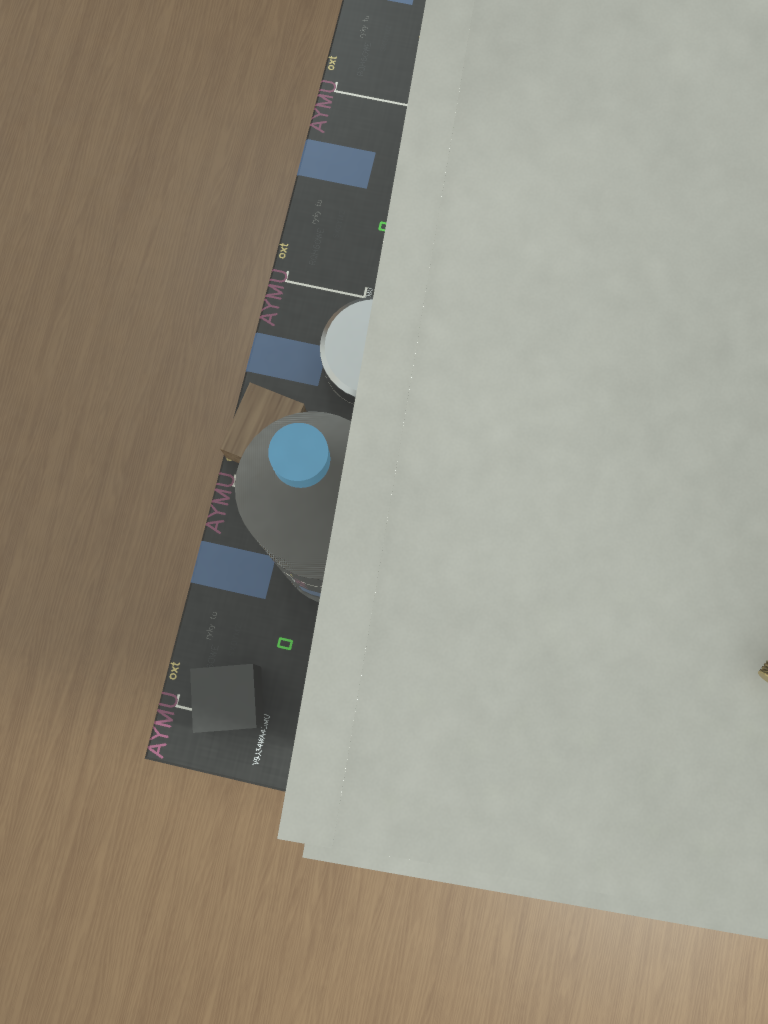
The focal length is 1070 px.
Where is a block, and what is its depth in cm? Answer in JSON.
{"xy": [227, 698], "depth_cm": 77.1}
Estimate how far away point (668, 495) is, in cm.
28.9
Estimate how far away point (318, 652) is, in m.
0.282
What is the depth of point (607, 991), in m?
1.435
